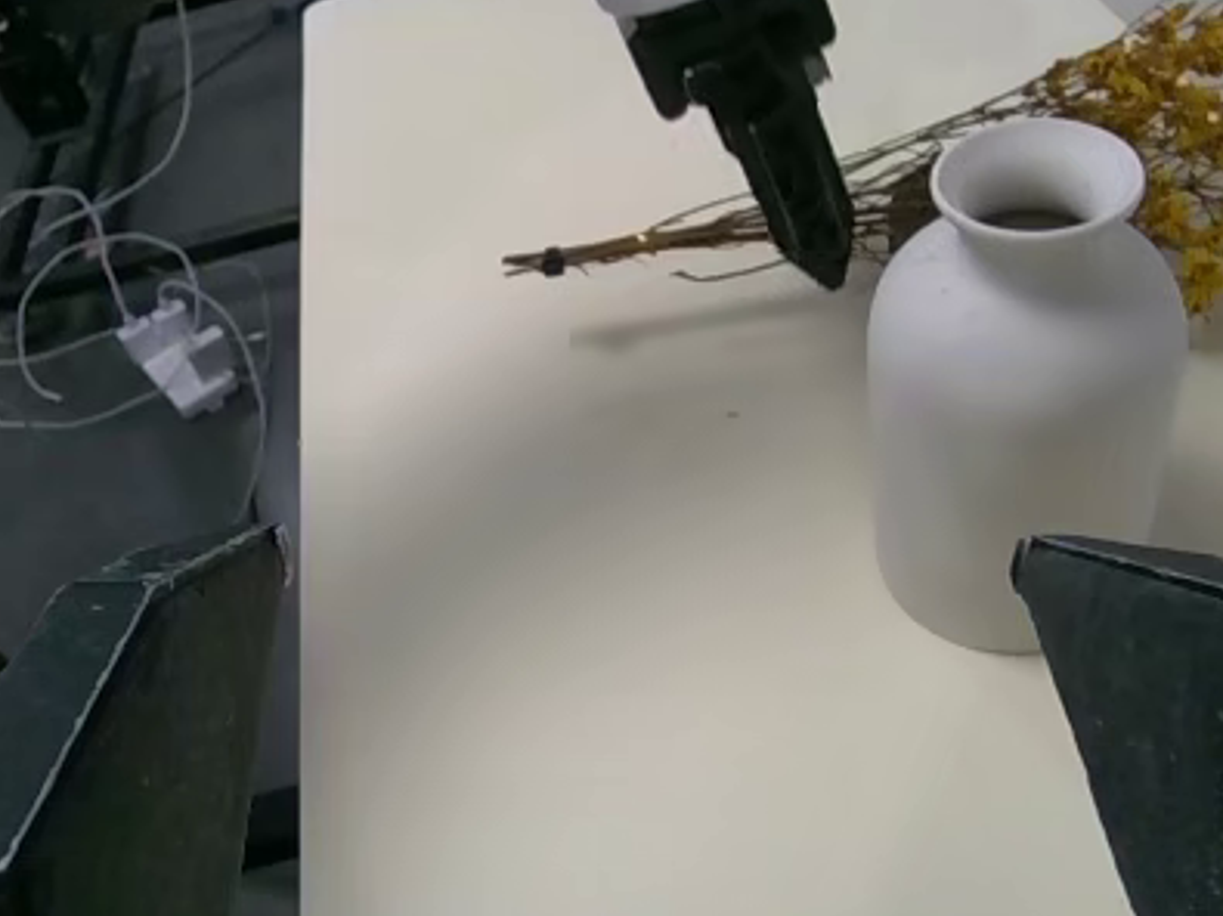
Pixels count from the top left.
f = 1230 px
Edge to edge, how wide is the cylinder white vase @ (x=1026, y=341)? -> Approximately 73 millimetres.
